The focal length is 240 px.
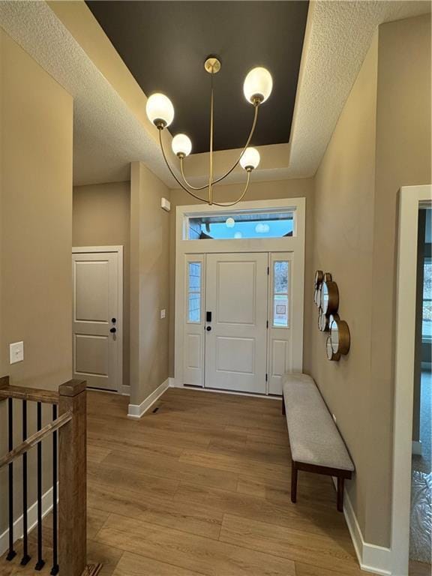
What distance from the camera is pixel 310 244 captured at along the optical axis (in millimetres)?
3146

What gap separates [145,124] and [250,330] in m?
2.65

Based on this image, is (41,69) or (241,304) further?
(241,304)

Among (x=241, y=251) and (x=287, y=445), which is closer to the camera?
(x=287, y=445)

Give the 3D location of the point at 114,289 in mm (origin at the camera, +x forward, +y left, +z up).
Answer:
(3391, 1426, -26)

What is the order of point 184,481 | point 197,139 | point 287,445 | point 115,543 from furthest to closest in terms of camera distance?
1. point 197,139
2. point 287,445
3. point 184,481
4. point 115,543

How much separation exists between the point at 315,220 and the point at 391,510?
273 centimetres

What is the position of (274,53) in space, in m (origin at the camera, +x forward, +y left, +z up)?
(1.80, -0.44, 1.74)

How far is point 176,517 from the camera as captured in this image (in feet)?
5.25

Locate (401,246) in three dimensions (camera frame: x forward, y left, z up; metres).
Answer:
(1.26, -0.97, 0.22)

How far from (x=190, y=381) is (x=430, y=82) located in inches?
146

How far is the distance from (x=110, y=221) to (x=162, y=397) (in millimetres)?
2551

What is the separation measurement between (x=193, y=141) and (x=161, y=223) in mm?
1091

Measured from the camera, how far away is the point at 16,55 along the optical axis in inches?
56.2

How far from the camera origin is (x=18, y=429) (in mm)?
1497

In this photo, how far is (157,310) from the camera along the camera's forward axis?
331 centimetres

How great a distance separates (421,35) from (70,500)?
296 cm

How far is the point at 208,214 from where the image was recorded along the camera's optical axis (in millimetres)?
3547

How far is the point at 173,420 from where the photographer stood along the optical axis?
9.04 ft

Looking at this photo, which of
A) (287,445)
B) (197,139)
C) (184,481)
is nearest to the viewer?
(184,481)

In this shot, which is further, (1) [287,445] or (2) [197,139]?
(2) [197,139]

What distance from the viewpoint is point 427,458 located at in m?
2.20

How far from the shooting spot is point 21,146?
147 centimetres
